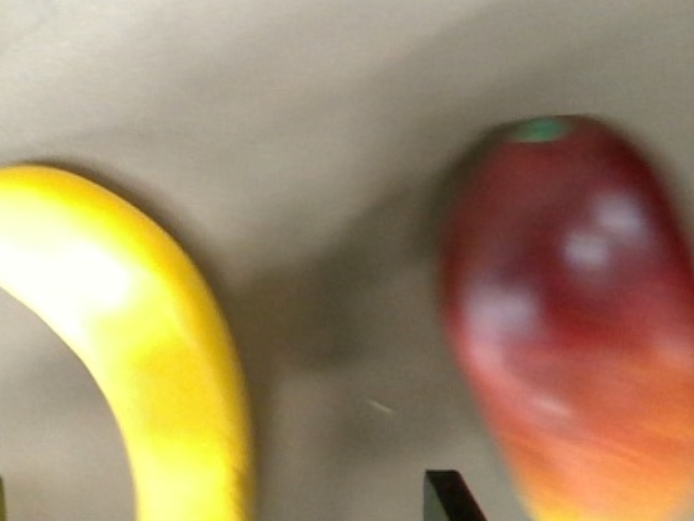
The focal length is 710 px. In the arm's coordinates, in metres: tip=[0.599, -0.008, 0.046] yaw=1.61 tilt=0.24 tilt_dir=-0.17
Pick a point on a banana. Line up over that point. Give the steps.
Banana: at (68, 249)
Spot straight below the gripper: (229, 421)
Offset right in the image ~ -0.039 m
Offset up in the image ~ 0.048 m
Image right, in the arm's axes = (cos(yaw), sin(yaw)) = (cos(1.61), sin(1.61)) = (-0.039, 0.999)
Image up, in the arm's axes = (-sin(yaw), cos(yaw)) = (-0.999, -0.039)
Move = offset right * image right + offset up * image up = -0.039 * (-0.039, 0.999) + 0.048 * (-0.999, -0.039) = (-0.046, -0.041) m
Goal = tip + move = (0.599, -0.008) + (-0.046, -0.041) = (0.553, -0.049) m
Length of the move = sqrt((-0.046)**2 + (-0.041)**2) = 0.062 m
Already lined up (within 0.02 m)? 0.062 >= 0.02, so no
